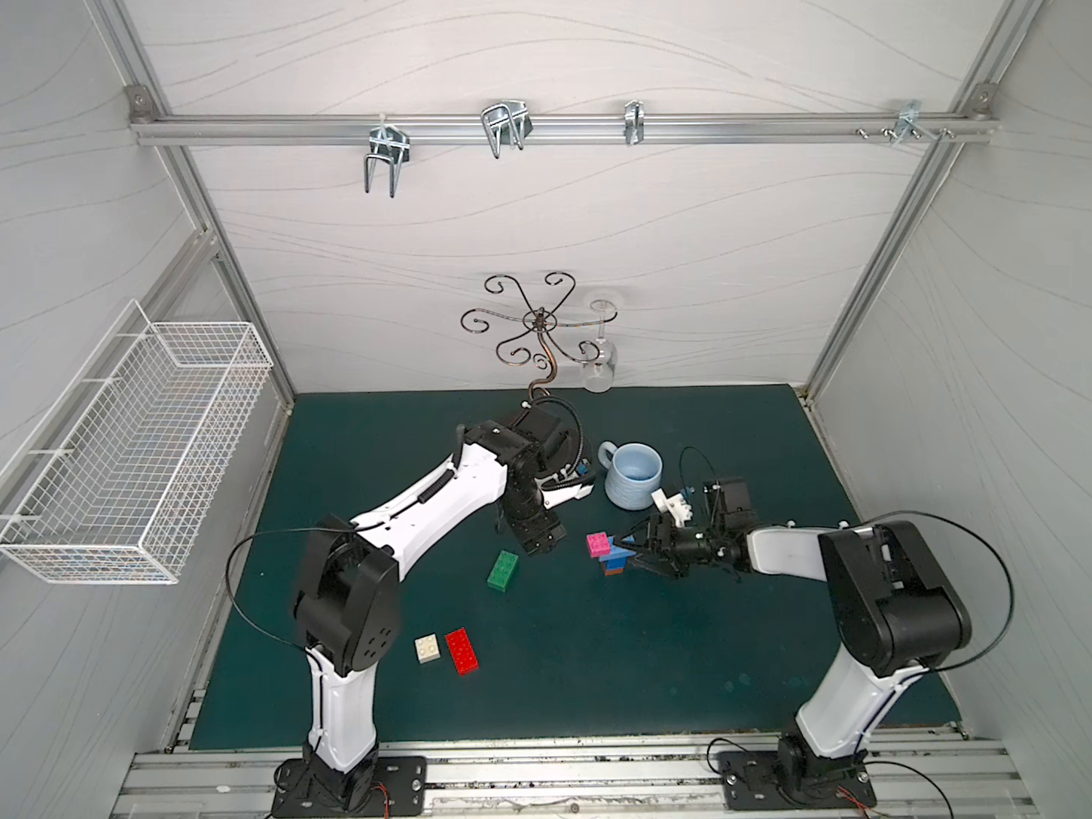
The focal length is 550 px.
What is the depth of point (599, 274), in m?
0.990
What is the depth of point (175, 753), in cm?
79.9
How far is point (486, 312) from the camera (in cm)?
92.2
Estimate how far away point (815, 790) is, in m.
0.698
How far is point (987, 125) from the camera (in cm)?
80.2
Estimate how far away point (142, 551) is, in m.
0.553
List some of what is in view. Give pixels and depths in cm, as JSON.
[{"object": "red lego brick", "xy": [465, 658], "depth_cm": 84.9}, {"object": "cream square lego brick", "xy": [428, 649], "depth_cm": 85.8}, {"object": "aluminium cross rail", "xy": [144, 129], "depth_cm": 78.3}, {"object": "aluminium front rail", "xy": [200, 786], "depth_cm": 76.6}, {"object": "green lego brick", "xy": [501, 576], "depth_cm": 94.2}, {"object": "bronze scroll cup stand", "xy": [541, 323], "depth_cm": 90.4}]
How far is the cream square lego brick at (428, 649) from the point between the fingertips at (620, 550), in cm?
34.9
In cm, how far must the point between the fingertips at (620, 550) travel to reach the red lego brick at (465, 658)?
30.5
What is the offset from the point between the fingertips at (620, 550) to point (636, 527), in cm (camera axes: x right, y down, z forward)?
1.8, -4.6, -4.5
